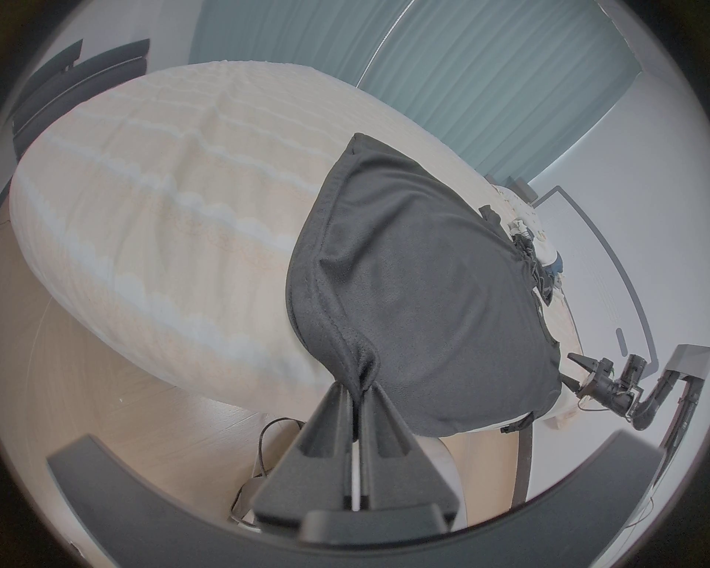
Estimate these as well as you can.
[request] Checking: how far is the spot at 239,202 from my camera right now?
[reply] 12.9 cm
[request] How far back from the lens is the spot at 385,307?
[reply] 15.0 cm
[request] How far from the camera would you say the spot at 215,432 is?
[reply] 31.7 cm
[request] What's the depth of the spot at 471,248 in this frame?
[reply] 27.8 cm
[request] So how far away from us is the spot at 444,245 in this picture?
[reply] 23.5 cm
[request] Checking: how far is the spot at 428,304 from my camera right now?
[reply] 17.4 cm
